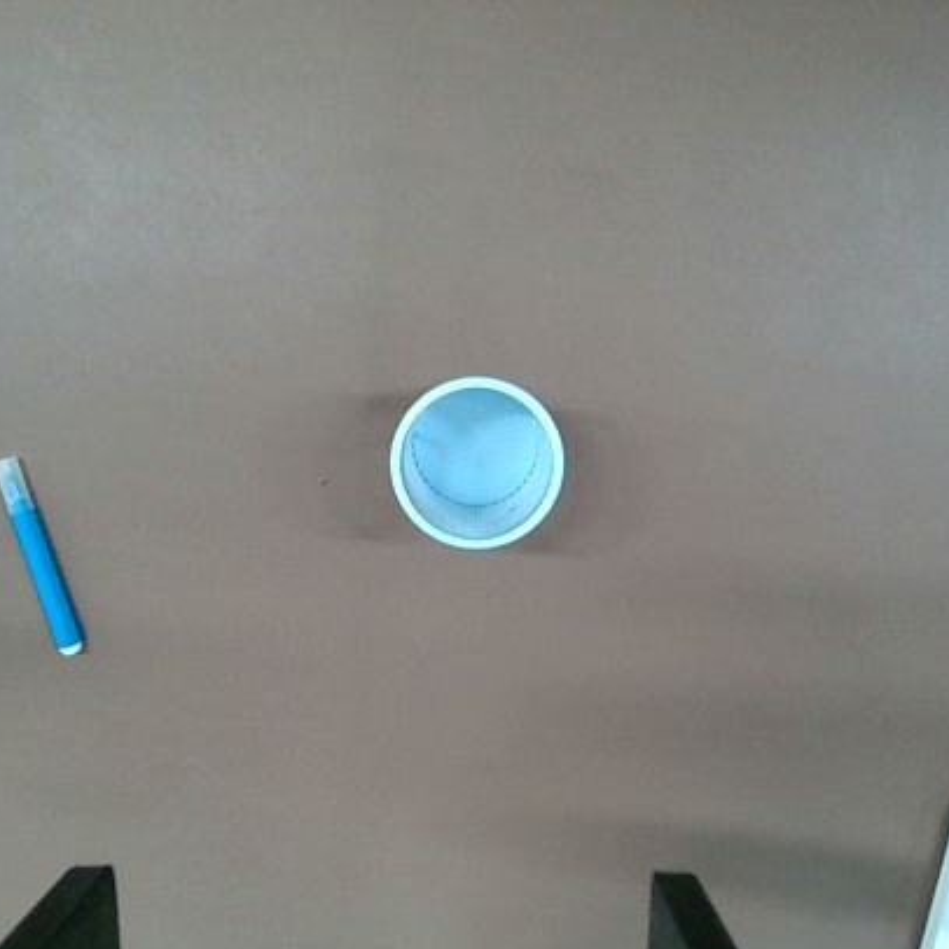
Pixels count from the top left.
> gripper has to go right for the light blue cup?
yes
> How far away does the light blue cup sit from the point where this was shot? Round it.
Somewhere near 22 inches.
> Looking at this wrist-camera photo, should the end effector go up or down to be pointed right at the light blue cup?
Go up.
